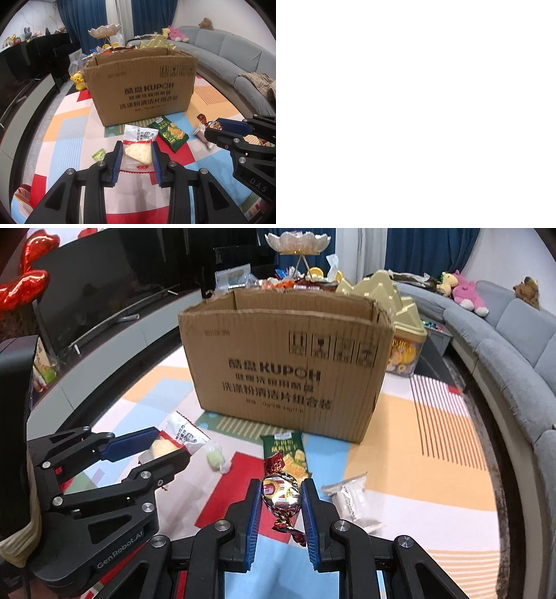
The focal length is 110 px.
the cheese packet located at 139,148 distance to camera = 11.7 cm
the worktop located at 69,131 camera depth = 26.4 cm
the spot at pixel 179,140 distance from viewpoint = 21.0 cm
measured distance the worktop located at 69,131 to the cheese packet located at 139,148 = 24.9 cm
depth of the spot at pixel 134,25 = 181.7 cm
